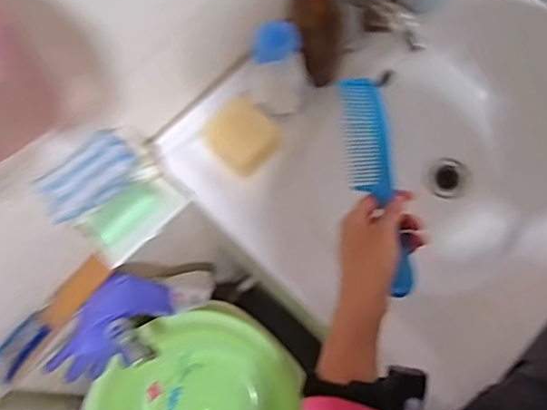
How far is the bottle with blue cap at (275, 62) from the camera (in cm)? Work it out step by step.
Opposite edges: (279, 20), (279, 116)
Actual size ≈ 11.1 cm
Apparent size = 116 − 20 = 96 px
Focal length ≈ 570 px
Distance from the camera = focal length × actual size / apparent size = 570 × 11.1 / 96 = 65.9 cm
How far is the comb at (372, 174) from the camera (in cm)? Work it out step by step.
Opposite edges: (356, 78), (395, 297)
Actual size ≈ 21.3 cm
Apparent size = √((395 − 356)² + (297 − 78)²) = 222 px
Distance from the camera = focal length × actual size / apparent size = 570 × 21.3 / 222 = 54.7 cm
